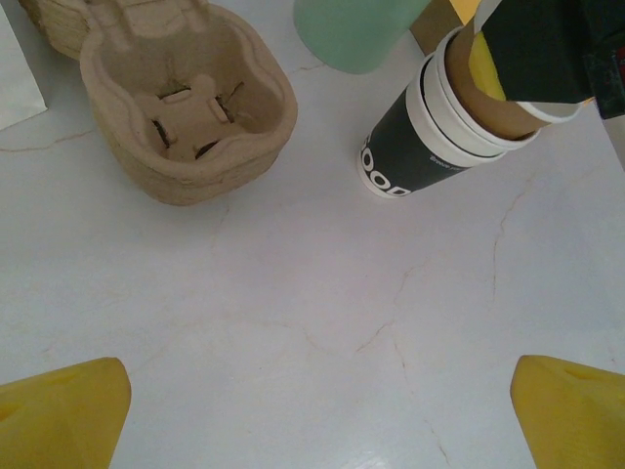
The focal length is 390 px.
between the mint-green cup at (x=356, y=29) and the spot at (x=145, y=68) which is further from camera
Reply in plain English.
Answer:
Looks like the mint-green cup at (x=356, y=29).
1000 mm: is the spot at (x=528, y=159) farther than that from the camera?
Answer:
No.
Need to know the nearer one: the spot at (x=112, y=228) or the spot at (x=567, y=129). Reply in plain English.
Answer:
That's the spot at (x=112, y=228).
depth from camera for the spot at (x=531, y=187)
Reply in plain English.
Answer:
About 440 mm.
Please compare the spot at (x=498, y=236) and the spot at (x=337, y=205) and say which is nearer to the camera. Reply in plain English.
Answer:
That would be the spot at (x=337, y=205).
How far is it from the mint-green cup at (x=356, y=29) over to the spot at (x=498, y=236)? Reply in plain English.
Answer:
My estimate is 246 mm.
